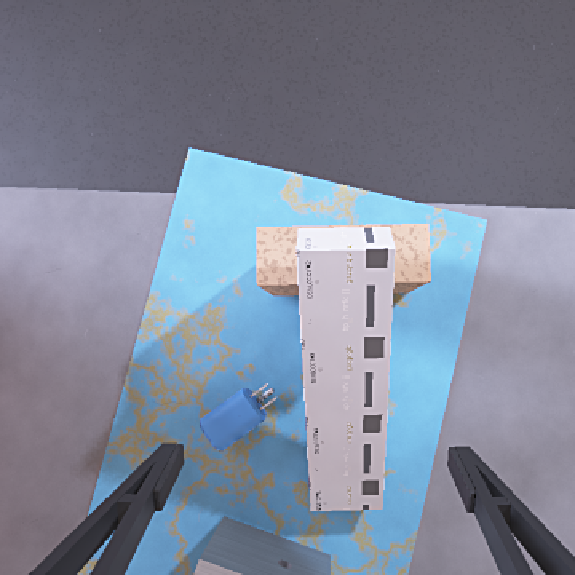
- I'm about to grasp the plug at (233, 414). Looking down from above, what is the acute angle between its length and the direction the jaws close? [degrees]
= 37
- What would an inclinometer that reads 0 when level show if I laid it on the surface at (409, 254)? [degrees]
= 0
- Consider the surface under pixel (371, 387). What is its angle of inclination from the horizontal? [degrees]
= 35
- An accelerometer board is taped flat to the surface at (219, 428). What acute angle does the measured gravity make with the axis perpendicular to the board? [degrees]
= 0
